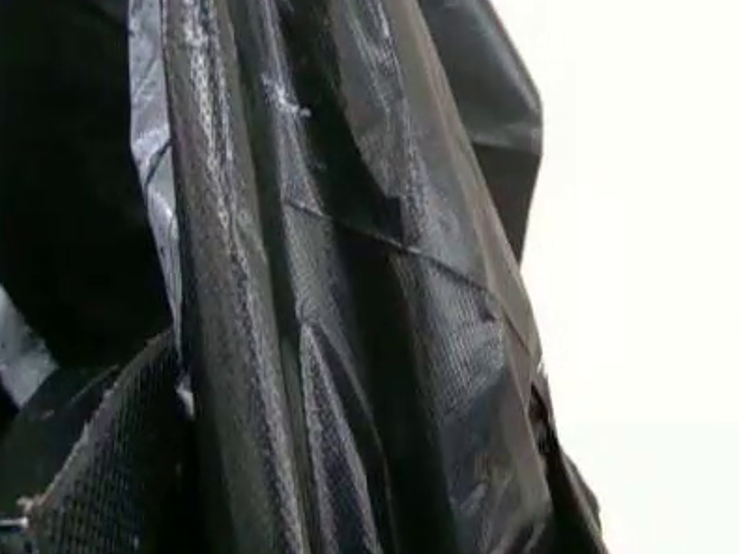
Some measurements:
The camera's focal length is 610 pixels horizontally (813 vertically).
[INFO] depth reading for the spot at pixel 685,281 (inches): 7.4
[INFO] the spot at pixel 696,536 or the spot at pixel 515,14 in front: spot at pixel 515,14
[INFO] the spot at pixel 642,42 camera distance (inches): 6.7
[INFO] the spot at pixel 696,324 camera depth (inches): 7.5
